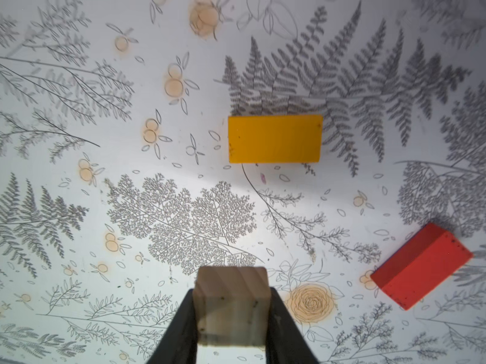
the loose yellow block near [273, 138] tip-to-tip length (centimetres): 6.0
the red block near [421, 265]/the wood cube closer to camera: wood cube
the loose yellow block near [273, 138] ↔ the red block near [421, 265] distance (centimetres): 14.0
